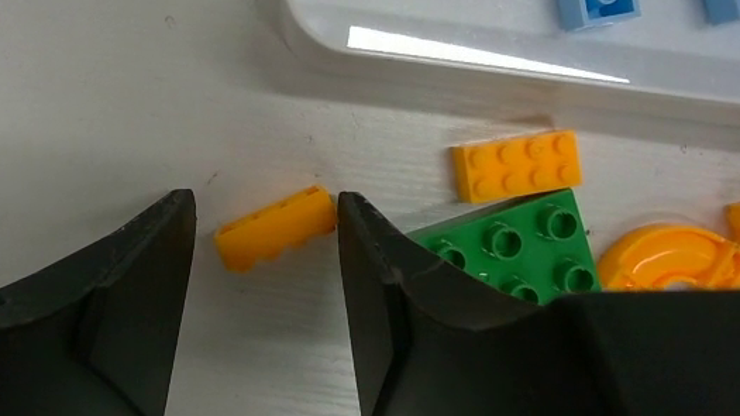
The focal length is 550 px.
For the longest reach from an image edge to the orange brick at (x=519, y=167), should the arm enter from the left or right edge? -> left
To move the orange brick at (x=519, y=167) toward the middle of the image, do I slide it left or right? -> left
